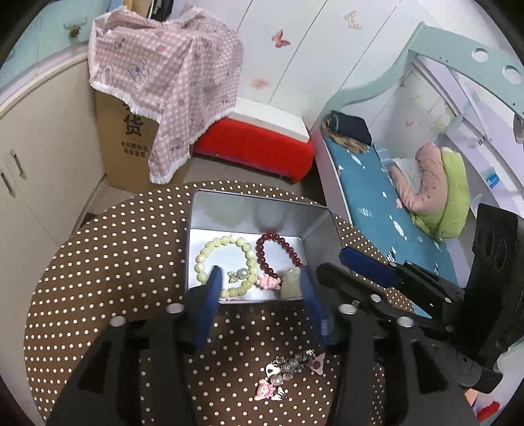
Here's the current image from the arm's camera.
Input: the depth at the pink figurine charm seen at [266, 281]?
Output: The pink figurine charm seen at [266, 281] sits about 0.209 m away.
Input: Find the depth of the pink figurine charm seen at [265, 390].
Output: I'd say 0.140 m.
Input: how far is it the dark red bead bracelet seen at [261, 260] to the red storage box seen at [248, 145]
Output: Approximately 1.101 m.
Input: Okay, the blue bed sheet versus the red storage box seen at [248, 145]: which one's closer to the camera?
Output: The blue bed sheet is the nearer one.
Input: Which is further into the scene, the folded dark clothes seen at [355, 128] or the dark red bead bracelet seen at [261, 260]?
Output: The more distant is the folded dark clothes.
